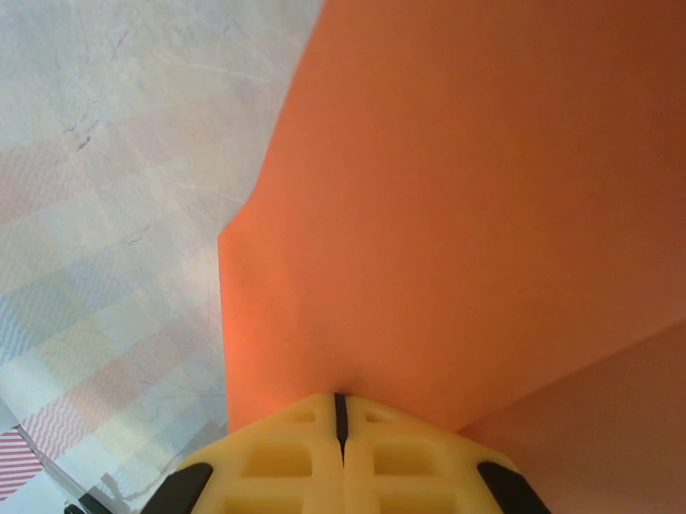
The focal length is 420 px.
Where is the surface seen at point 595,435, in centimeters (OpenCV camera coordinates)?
(3.8, 2.6, 6.1)

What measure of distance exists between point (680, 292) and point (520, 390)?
2.7 cm

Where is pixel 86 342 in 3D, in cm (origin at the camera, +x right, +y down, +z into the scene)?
(-11.4, 3.8, 18.9)

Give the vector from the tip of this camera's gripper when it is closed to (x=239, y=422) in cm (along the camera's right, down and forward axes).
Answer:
(-3.0, 1.2, 2.9)

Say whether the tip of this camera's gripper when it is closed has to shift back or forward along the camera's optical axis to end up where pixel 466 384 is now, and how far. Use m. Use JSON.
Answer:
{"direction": "back", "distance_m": 0.022}

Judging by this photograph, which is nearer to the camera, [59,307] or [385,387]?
[385,387]

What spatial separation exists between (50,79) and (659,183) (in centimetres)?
12.3

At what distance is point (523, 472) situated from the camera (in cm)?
7.3

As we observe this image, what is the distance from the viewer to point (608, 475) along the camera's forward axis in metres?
0.063

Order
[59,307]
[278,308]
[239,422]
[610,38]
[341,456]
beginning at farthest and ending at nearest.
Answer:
[59,307], [239,422], [278,308], [341,456], [610,38]

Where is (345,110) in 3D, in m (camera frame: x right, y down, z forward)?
(0.001, -0.021, 0.060)

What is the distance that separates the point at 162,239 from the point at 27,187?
0.240 ft

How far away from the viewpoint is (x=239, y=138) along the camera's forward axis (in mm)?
74

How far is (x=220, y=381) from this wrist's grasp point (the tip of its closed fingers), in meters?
0.050

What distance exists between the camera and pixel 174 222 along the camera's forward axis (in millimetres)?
99

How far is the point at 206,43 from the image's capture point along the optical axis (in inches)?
2.68

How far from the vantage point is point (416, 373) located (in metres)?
0.076

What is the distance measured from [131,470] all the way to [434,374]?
27.4 centimetres

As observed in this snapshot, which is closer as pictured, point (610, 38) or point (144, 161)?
point (610, 38)

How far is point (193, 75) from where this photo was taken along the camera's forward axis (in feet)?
0.240

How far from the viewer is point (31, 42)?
0.319 ft

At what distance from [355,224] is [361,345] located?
0.025m

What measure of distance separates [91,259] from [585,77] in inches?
5.72

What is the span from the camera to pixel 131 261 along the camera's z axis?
0.402 ft

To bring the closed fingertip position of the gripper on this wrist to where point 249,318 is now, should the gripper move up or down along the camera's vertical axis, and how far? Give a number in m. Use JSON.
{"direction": "up", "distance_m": 0.021}

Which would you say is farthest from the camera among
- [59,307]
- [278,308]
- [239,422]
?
[59,307]
